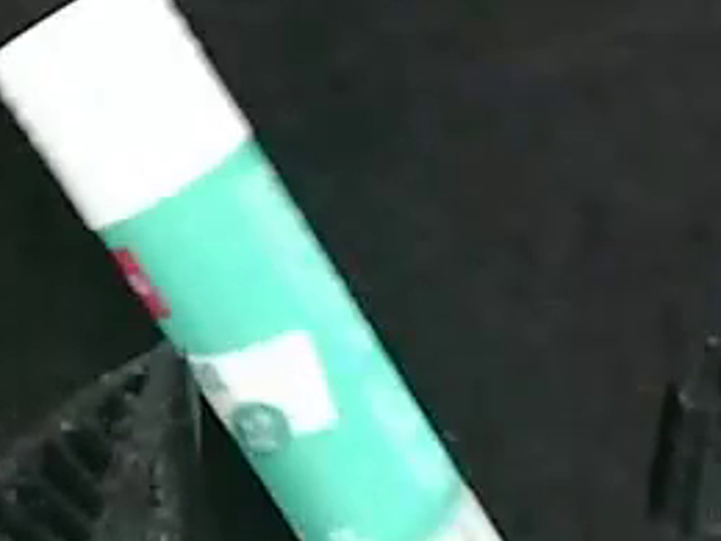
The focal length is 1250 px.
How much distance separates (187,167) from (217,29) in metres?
0.03

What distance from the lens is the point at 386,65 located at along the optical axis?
15.1cm

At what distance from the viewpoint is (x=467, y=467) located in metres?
0.16

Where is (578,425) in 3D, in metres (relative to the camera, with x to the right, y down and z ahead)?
(0.028, 0.020, 0.160)

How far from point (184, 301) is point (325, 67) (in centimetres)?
3.9

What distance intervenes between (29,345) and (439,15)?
0.06 meters

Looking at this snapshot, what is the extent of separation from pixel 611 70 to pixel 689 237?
0.96 inches

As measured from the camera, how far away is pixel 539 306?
158 millimetres

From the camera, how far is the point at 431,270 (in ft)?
0.50

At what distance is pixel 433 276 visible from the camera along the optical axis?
0.15 m

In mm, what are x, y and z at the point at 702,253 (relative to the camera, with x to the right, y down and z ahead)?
(45, -2, 165)

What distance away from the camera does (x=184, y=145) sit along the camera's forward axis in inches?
4.78

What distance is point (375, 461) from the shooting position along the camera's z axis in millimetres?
127

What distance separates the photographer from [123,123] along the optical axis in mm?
120

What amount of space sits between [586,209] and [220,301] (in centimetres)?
5.7

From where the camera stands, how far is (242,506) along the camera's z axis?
0.15 m

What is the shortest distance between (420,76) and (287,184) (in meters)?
0.02

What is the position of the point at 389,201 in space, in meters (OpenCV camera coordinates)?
(0.004, -0.008, 0.151)
